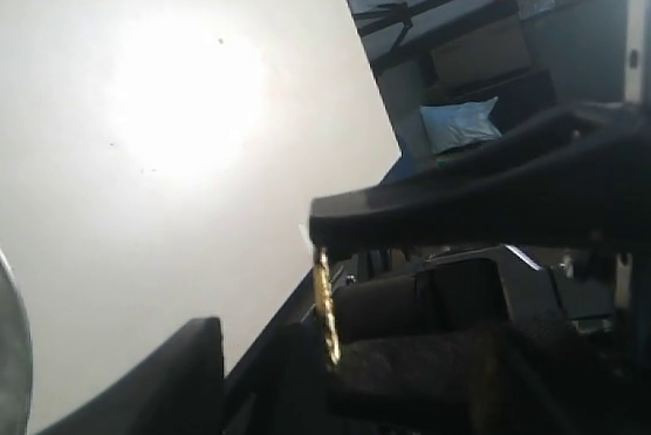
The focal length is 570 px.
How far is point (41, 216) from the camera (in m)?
0.314
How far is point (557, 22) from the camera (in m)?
3.280
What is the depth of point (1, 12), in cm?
32.4
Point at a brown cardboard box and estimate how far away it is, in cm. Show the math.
Position in the image: (490, 52)
Edges: (436, 68), (523, 41)
Size in pixels = sqrt((523 - 436)^2 + (68 - 41)^2) = 91 px
Actual size: about 51.4 cm
Distance from the camera = focal length * actual size / size in pixels = 570 * 51.4 / 91 = 322.0 cm
